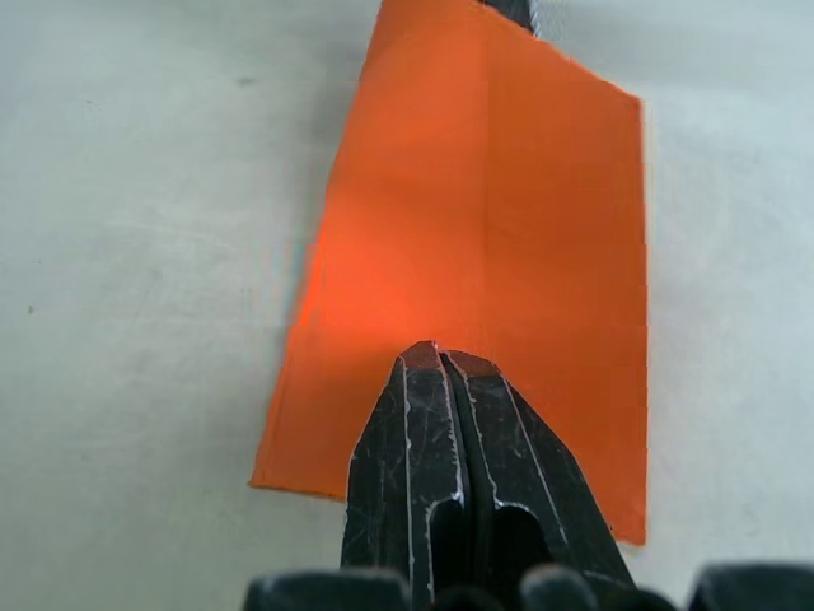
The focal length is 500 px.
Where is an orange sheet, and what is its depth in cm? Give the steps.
Location: (481, 232)
Edge pixels: (318, 236), (645, 285)
Size in pixels = √((645 - 318)² + (285 - 236)²) = 331 px
Physical size ≈ 8.4 cm
Distance from the camera = focal length · physical size / size in pixels = 500 · 8.4 / 331 = 12.7 cm
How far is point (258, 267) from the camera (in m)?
0.122
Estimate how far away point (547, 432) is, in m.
0.069
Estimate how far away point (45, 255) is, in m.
0.116
